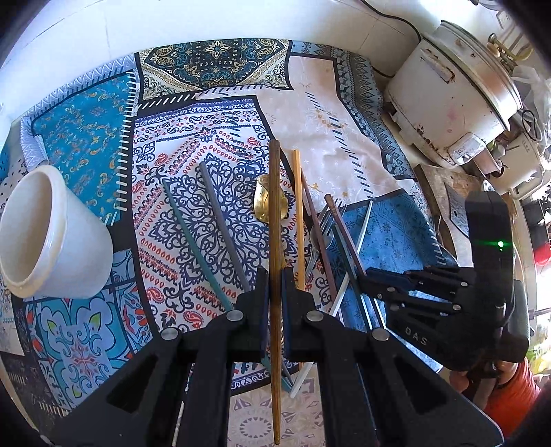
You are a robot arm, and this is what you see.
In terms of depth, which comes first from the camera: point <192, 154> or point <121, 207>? point <121, 207>
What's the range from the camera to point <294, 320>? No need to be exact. 8 cm
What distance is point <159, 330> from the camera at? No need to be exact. 14 cm
